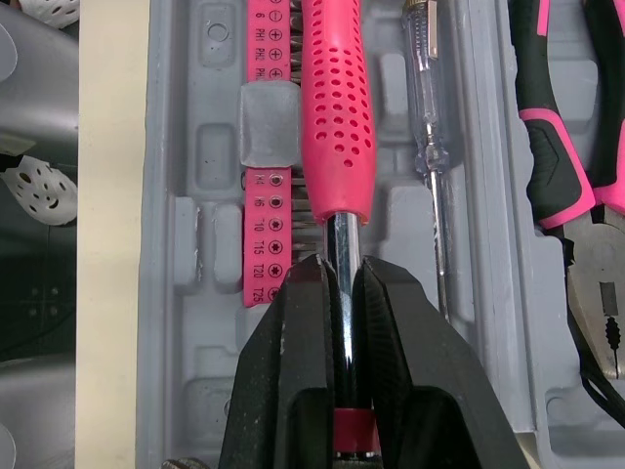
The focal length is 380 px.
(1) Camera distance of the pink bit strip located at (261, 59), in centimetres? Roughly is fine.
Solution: About 13 cm.
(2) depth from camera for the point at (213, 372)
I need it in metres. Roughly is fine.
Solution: The depth is 0.13 m.
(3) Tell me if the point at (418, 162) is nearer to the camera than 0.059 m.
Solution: no
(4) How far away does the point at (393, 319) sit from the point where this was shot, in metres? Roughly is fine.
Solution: 0.07 m, roughly.
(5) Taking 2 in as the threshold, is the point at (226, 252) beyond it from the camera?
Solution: yes
